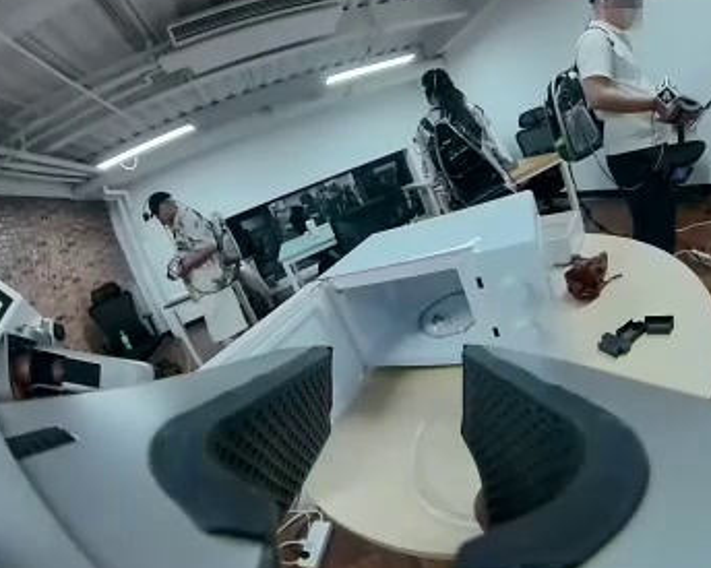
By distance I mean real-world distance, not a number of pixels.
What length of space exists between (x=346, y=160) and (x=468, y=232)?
4106mm

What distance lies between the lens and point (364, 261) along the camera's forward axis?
26.48 inches

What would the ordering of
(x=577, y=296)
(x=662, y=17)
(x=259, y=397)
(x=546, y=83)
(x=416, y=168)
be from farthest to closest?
1. (x=416, y=168)
2. (x=546, y=83)
3. (x=662, y=17)
4. (x=577, y=296)
5. (x=259, y=397)

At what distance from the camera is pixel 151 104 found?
2.74 meters

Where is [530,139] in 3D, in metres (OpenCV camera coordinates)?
(1.788, -1.408, 2.624)

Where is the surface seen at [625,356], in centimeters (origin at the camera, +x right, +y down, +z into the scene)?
(43.8, 15.0, 42.5)

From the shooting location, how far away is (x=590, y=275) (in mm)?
585

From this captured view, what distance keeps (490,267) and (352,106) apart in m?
4.42

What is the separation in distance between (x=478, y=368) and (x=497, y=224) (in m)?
0.49

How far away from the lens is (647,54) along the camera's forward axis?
4.459 ft

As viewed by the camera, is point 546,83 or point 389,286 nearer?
point 389,286

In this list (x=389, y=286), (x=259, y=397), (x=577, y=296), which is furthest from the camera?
(x=389, y=286)

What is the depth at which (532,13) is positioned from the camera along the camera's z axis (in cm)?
201.3

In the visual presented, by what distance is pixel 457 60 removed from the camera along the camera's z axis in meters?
3.38

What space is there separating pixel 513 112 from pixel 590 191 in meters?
1.34

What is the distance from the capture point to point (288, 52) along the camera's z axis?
2584mm

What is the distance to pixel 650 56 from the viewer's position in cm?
135.7

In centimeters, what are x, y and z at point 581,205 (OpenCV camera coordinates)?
(236.4, -70.7, 268.8)

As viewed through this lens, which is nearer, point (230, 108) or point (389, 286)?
point (389, 286)

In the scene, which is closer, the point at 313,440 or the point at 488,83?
the point at 313,440

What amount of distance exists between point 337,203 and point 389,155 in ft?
3.55

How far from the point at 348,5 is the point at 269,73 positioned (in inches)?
51.41

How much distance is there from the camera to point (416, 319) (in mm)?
805
